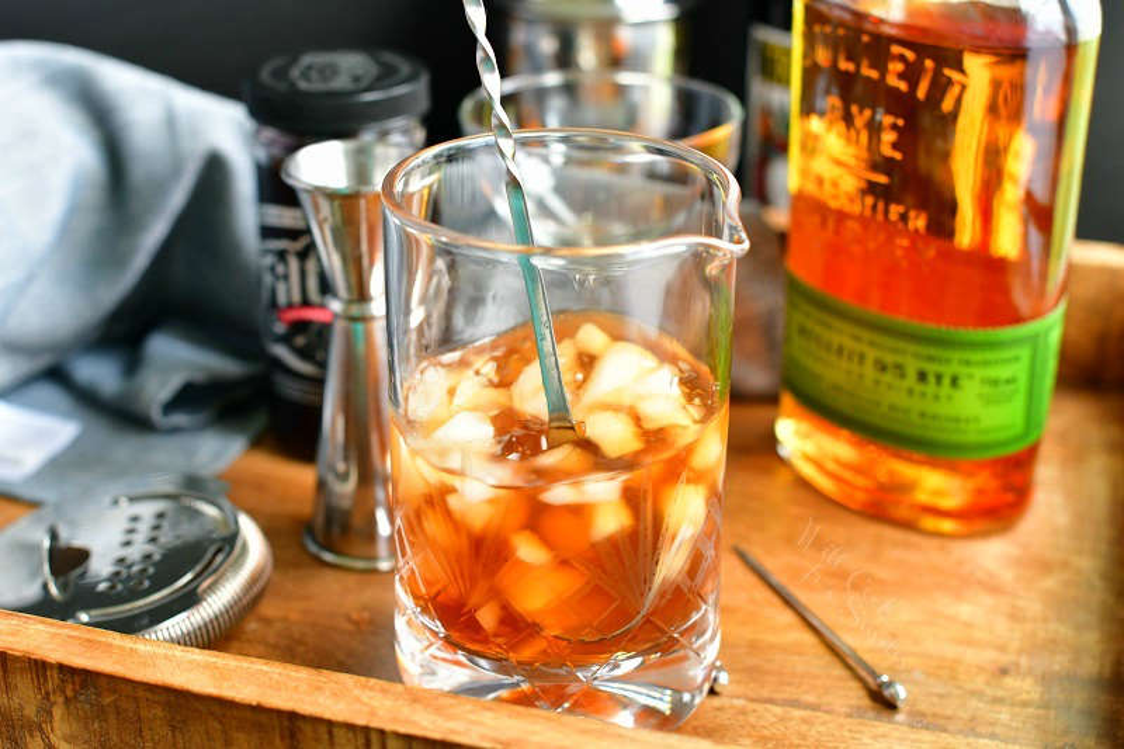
To pick up the bottle with black label near (285, 235), how wide is it across (centimeters)? Number only.

5.4

What's the end-to-end length of the bottle cap (centimeters)? Number only.

5.9

The stainless steel jigger near (349, 350) length (centimeters)? Number only.

12.8

Depth estimate for the bottle cap, please. (Unit: centimeters) Number only.

67.2

Guess how far the stainless steel jigger near (349, 350) is from the lens. (Unit: centimeters) Number only.

64.6

Decide: the green bottle label near (920, 377) or the bottle with black label near (285, 235), larger in actual size.

bottle with black label

